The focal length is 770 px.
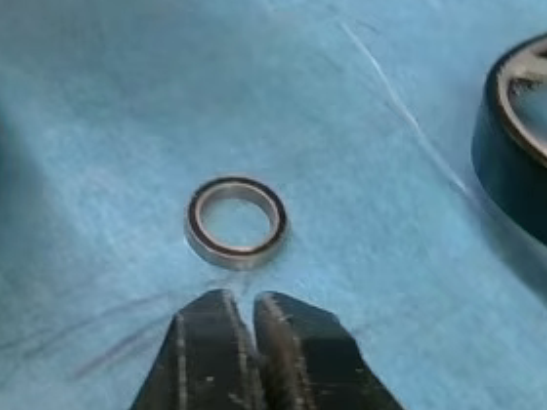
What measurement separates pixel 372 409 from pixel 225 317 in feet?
0.073

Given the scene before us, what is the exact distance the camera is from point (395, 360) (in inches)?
5.63

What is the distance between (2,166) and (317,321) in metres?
0.091

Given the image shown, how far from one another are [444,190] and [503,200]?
1.4 centimetres

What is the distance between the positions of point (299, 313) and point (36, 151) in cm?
8.8

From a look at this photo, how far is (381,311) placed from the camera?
149 mm

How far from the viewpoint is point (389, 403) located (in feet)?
0.244

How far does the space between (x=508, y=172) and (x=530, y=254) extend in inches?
0.73

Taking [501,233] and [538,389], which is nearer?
[538,389]

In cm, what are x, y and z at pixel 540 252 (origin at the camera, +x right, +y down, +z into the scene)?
(5.3, 1.0, 16.5)

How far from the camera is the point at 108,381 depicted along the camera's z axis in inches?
5.12

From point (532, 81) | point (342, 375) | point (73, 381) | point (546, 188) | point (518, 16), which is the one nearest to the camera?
point (342, 375)

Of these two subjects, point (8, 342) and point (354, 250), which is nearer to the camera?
point (8, 342)

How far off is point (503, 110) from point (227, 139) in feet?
0.184

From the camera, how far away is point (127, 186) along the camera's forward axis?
15.7cm

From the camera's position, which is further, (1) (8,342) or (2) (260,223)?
(2) (260,223)

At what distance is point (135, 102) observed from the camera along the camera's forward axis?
0.565 feet

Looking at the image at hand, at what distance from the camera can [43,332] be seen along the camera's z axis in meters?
0.133

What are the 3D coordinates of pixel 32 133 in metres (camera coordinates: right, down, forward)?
(-0.051, -0.015, 0.161)

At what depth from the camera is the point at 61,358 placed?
131mm

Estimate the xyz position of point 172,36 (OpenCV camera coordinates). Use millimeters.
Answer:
(-25, -41, 188)

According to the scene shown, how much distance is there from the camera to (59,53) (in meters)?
0.178

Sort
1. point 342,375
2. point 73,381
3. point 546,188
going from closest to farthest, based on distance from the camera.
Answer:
point 342,375 → point 73,381 → point 546,188
